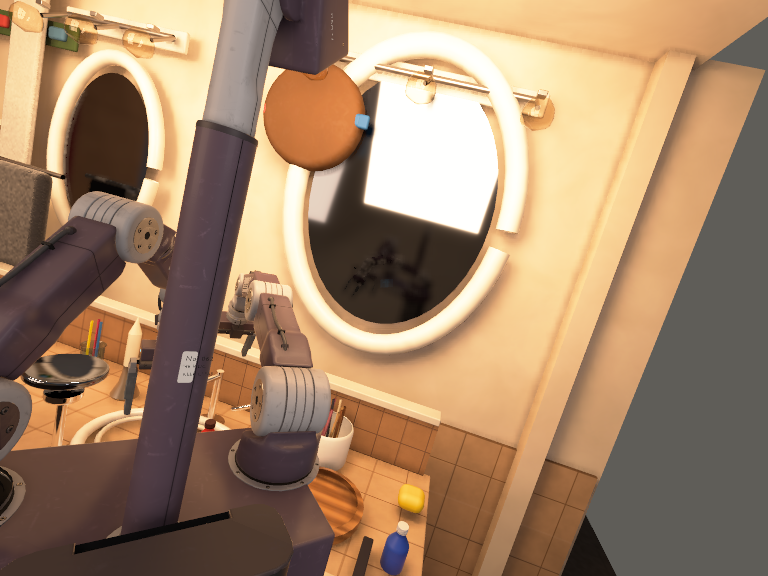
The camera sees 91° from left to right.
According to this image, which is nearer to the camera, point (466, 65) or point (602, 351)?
point (466, 65)

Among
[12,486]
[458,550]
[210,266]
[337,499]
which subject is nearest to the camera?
[210,266]

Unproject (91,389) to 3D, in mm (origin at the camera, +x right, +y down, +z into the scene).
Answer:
(-1129, 392, 1446)

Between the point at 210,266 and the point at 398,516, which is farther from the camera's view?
the point at 398,516

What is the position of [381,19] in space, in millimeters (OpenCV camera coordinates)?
(-11, -1230, 1717)

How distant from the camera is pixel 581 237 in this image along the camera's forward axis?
5.485 ft

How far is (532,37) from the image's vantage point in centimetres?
161.0

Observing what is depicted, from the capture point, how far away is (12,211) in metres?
1.741

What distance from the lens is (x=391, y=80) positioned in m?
1.662

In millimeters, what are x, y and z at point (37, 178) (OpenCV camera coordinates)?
(-1574, -497, 1702)

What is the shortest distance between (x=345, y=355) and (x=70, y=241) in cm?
152.0

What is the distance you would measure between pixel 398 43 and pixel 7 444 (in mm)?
1757

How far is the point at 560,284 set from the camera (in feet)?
5.606

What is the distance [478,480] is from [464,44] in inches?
78.40

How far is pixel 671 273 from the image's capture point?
162.5cm

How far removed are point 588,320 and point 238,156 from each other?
5.416 ft

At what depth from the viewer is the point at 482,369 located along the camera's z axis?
5.948 feet

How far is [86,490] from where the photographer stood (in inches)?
18.28

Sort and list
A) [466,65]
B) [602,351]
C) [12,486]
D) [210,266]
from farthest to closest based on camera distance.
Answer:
[602,351], [466,65], [12,486], [210,266]

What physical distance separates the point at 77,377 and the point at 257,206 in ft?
3.743

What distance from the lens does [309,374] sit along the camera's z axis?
592 millimetres

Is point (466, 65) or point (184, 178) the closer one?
point (466, 65)

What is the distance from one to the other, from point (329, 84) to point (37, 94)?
1574 millimetres
